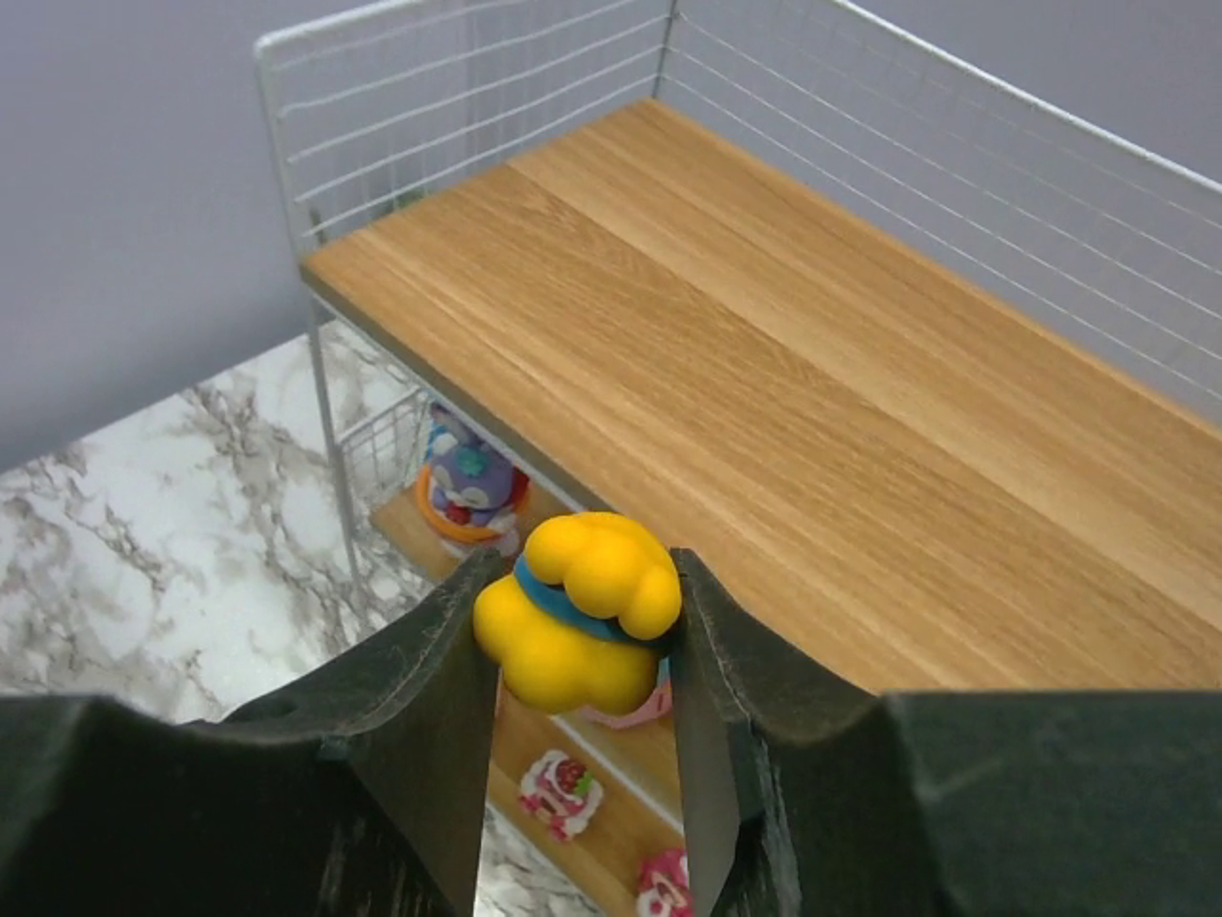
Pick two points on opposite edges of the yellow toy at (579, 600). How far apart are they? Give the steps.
True span ≈ 3.1 cm
Opposite edges: (544, 712), (607, 513)
Span in the image = √((607 - 544)² + (712 - 513)²) = 209 px
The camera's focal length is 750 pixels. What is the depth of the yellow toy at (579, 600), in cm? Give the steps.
Distance from the camera = focal length · true span / span in the image = 750 · 3.1 / 209 = 11.1 cm
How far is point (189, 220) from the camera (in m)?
0.64
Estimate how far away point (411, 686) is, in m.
0.08
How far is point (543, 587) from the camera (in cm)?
11.1
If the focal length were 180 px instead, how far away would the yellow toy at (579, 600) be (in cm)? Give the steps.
Distance from the camera = focal length · true span / span in the image = 180 · 3.1 / 209 = 2.7 cm
